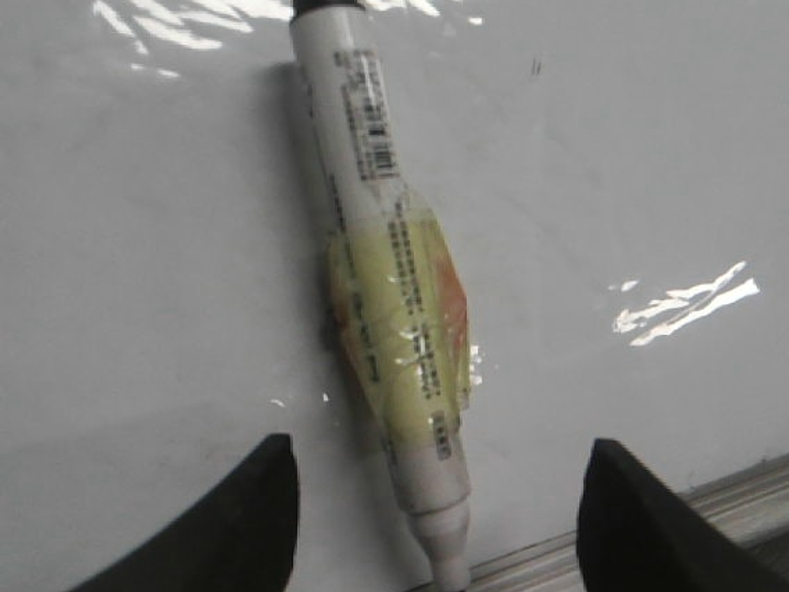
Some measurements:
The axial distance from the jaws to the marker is 29 mm.
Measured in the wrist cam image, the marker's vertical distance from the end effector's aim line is 25 mm up.
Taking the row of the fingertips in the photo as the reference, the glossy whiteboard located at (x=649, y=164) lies above it.
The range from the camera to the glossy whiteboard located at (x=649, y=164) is 187 mm.
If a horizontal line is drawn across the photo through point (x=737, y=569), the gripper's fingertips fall above it.
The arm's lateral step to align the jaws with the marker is 9 mm left.
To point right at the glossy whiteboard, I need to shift 57 mm right and 38 mm up.
